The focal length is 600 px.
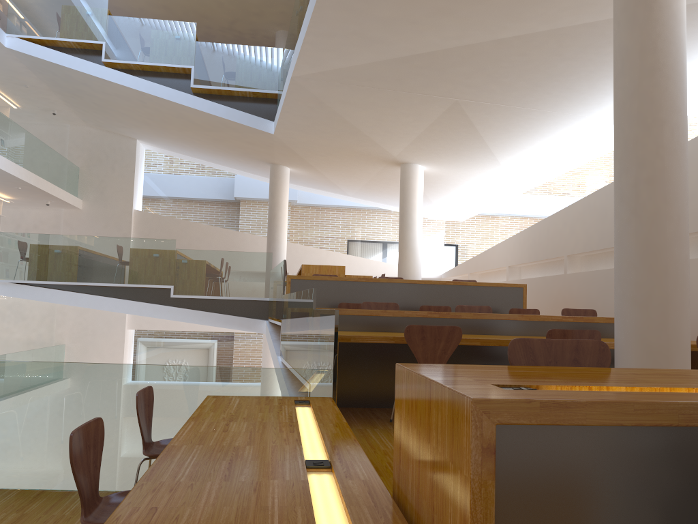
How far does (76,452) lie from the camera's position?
2100mm

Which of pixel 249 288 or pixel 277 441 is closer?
pixel 277 441

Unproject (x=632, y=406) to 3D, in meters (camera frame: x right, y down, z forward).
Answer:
(0.56, 0.29, 1.19)

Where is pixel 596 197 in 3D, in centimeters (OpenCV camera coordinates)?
(320, -83, 781)

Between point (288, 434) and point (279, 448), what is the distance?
0.26 meters

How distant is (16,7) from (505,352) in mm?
9862

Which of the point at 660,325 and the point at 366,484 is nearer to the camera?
the point at 366,484

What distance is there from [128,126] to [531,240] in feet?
28.9

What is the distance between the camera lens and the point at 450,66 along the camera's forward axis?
21.3ft

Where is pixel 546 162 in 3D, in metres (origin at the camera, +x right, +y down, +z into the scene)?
(3.14, -1.58, 9.63)

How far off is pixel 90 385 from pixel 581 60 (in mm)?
5304

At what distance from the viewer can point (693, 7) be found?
16.0ft

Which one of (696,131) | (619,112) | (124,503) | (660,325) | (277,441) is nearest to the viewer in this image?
(124,503)

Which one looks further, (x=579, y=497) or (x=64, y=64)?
(x=64, y=64)

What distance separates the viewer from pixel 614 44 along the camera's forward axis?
13.1ft

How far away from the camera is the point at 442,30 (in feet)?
18.4

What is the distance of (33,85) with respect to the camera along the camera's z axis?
38.6 ft

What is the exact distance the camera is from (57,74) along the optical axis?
1068 centimetres

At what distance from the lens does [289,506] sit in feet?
5.43

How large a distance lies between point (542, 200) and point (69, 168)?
10.2 m

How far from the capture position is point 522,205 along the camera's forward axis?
10.5 m

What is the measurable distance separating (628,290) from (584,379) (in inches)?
95.3

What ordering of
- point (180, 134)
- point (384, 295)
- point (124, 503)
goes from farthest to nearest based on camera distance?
point (180, 134) > point (384, 295) > point (124, 503)
